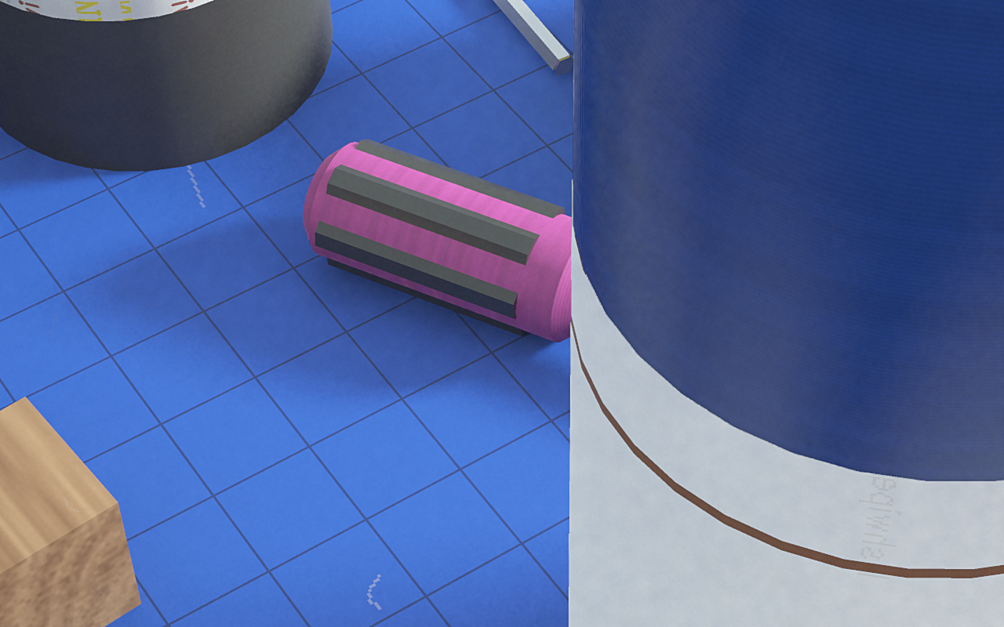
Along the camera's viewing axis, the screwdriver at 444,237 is 43 centimetres out.
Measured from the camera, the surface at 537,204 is 43 centimetres away.
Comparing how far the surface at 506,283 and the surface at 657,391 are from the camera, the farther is the surface at 506,283.
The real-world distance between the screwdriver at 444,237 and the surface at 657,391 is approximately 19 centimetres.
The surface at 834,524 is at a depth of 24 centimetres.
